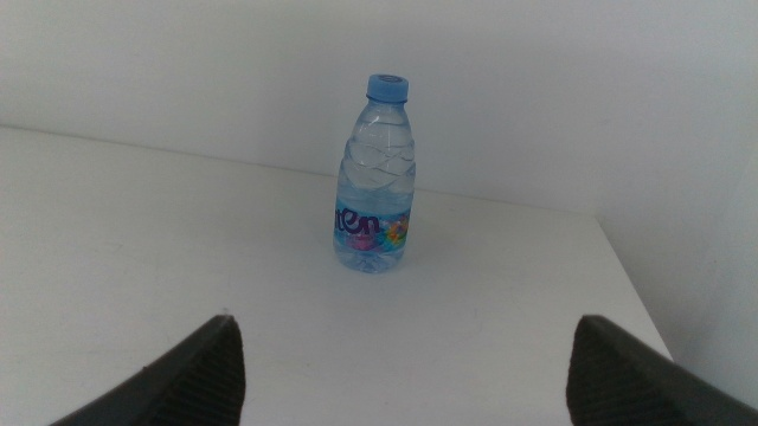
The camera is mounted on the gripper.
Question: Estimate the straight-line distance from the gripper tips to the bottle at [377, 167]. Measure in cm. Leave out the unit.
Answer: 31.1

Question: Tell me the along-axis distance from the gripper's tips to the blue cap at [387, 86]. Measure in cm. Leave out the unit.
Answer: 30.6

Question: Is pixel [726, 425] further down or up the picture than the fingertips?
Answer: down

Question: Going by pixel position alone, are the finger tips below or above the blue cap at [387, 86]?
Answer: below

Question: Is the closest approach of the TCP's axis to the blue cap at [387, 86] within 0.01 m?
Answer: no

